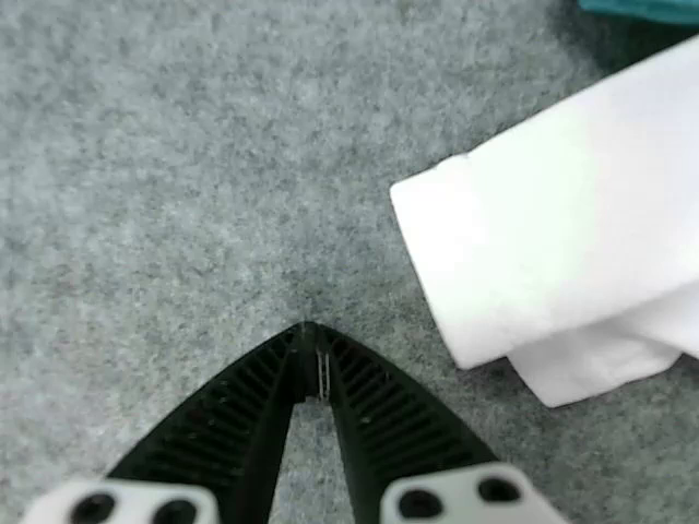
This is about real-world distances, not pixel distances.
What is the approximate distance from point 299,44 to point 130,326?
0.079 metres

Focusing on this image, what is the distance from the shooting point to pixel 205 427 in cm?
8.8

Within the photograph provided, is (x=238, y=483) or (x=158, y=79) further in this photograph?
(x=158, y=79)

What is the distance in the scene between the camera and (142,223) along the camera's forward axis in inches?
4.69

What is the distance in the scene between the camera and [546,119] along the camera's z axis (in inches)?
4.05

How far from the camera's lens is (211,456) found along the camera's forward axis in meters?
0.082

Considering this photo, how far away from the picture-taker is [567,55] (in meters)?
0.111

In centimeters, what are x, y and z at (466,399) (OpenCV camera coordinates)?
(3.3, 3.7, 12.8)

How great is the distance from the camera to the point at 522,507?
0.068m

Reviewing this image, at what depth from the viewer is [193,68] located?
11.3cm

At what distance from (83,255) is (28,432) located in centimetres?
5.1

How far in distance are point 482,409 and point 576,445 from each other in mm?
26

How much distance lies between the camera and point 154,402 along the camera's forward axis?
0.419 feet

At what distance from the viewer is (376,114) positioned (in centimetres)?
11.4

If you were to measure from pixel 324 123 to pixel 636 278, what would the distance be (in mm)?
73

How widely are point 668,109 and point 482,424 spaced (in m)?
0.083

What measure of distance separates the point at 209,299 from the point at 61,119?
5.4 cm

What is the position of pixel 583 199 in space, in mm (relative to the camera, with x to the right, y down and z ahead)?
(50, -11, 100)

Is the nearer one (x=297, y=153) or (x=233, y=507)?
(x=233, y=507)

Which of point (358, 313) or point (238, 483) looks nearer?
point (238, 483)

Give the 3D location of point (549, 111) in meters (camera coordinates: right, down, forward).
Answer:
(0.044, -0.029, 0.103)
